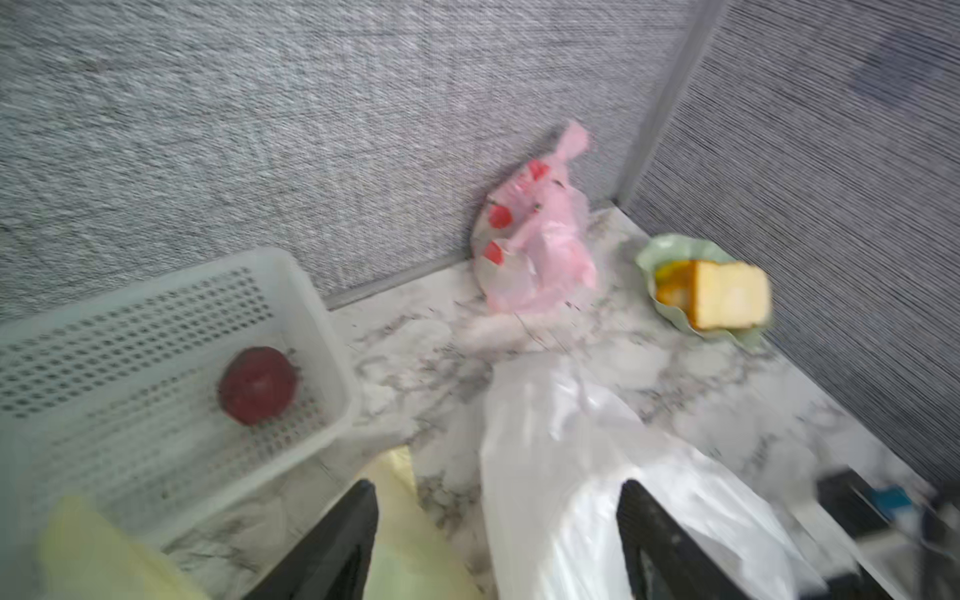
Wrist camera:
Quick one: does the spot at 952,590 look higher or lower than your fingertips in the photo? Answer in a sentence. The spot at 952,590 is lower in the photo.
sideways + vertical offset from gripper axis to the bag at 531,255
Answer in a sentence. The gripper should go 2.4 in to the right and 2.8 in down.
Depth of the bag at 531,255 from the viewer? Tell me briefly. Somewhere near 19.2 in.
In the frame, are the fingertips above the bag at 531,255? No.
